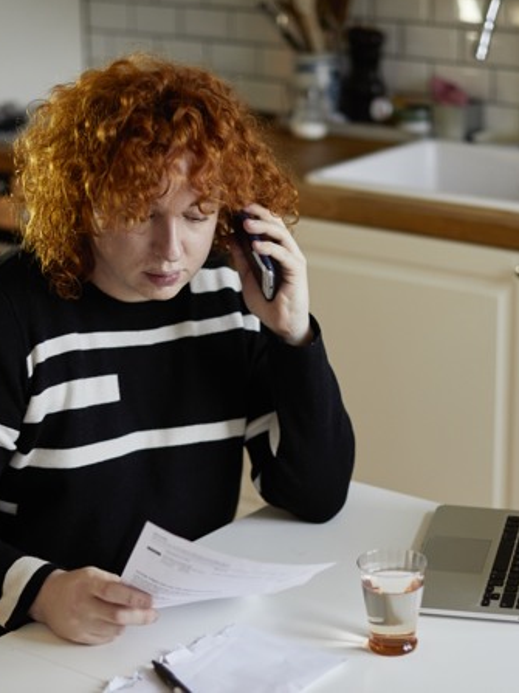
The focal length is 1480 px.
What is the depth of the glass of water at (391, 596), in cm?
159.3
